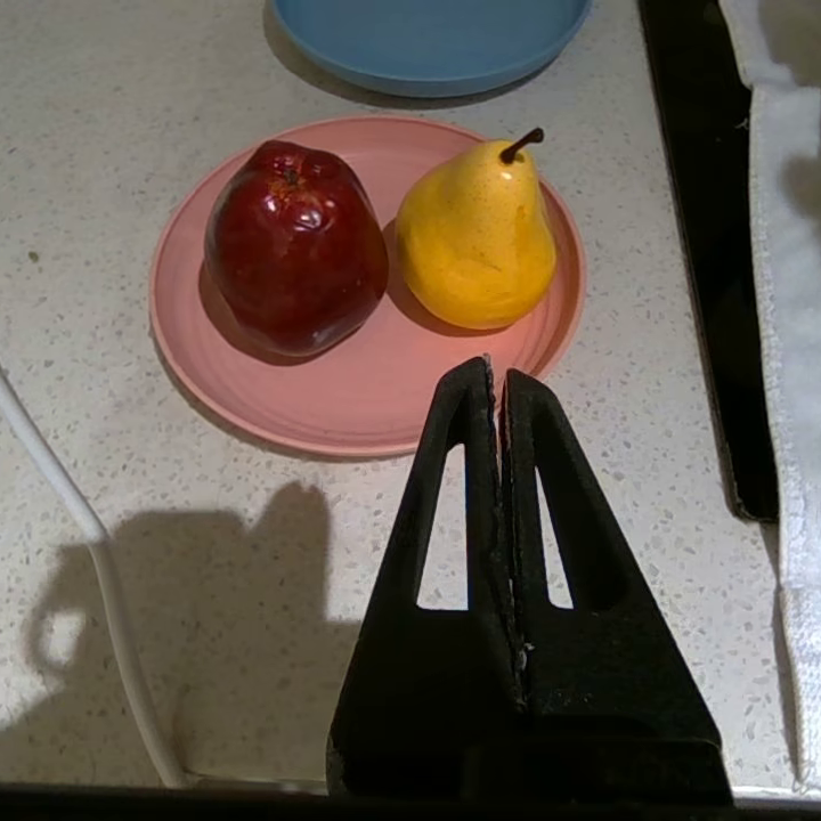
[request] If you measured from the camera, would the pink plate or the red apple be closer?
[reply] the red apple
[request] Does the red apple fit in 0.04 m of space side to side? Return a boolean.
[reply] false
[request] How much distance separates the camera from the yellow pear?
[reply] 0.284 m
